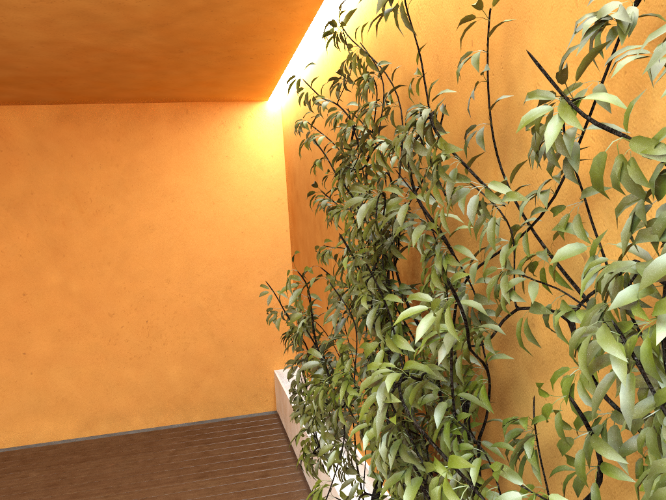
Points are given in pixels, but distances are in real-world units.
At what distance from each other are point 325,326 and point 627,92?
10.8 feet

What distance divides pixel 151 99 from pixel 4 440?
10.8 ft

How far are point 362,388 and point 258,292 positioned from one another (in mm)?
4328

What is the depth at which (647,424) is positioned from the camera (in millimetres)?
962

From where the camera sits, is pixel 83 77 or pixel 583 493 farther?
pixel 83 77

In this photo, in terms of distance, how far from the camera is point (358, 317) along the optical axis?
151 cm

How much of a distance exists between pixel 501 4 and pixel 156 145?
14.0 ft

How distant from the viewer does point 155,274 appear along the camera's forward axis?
535cm

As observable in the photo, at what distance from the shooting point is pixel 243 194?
5.50 m

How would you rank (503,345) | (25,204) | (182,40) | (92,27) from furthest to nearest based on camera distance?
(25,204) > (182,40) > (92,27) > (503,345)

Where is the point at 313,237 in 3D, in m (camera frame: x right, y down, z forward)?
(-0.15, -0.09, 4.48)

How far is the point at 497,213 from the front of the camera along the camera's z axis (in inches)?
67.1

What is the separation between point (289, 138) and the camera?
520cm

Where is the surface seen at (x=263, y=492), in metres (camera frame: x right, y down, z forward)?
(-0.47, 1.66, 3.94)

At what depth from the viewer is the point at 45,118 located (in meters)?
5.08

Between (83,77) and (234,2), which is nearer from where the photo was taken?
(234,2)

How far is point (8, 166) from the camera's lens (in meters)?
5.03

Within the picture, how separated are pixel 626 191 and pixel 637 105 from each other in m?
0.17

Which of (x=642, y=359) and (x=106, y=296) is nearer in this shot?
(x=642, y=359)

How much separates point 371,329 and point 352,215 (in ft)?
2.29

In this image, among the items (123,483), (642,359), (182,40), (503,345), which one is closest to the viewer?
(642,359)

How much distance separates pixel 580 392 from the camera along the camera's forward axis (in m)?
1.12

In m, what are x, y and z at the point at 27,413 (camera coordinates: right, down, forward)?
(-2.73, 1.46, 5.15)
